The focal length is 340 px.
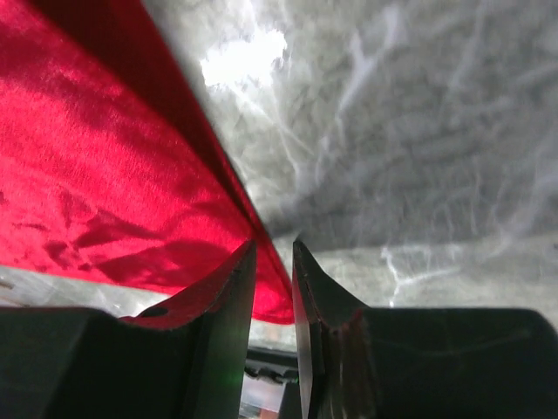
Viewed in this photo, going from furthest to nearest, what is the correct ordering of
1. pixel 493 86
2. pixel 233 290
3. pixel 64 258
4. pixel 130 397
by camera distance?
pixel 64 258
pixel 233 290
pixel 493 86
pixel 130 397

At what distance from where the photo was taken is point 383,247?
132mm

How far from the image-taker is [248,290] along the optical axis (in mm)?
138

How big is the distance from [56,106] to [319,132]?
0.295 ft

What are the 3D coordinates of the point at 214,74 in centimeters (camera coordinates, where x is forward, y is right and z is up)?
(9.0, -1.9, 3.5)

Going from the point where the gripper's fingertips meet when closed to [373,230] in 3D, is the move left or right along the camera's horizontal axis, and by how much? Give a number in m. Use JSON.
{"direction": "right", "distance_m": 0.038}

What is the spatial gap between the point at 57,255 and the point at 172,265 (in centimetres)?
11.6

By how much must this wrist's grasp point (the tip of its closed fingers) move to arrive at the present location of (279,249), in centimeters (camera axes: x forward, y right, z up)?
(0.8, 0.3, -0.1)

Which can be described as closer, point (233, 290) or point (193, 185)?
point (233, 290)

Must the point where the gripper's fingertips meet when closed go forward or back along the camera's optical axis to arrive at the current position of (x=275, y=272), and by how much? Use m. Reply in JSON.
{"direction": "forward", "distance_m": 0.023}

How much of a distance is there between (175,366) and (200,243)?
0.119 meters

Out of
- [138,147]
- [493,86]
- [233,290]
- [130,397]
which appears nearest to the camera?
[130,397]

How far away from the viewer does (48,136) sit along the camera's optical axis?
130 mm

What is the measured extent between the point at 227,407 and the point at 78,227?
6.11 inches

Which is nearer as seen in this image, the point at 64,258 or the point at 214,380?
the point at 214,380

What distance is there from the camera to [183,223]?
15.8cm

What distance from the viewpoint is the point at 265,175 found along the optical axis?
0.118m

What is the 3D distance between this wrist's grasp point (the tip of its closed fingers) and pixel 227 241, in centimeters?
2.5

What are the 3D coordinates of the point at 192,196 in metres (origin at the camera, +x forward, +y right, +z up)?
(0.139, -0.038, 0.004)

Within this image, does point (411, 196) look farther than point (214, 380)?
Yes

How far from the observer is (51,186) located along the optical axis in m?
0.165

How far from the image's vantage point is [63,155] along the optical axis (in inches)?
5.46

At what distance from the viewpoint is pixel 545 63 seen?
0.066m

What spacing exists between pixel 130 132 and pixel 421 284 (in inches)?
5.08

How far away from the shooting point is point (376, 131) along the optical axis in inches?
3.55

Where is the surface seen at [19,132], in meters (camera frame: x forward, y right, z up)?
(0.133, -0.105, 0.030)
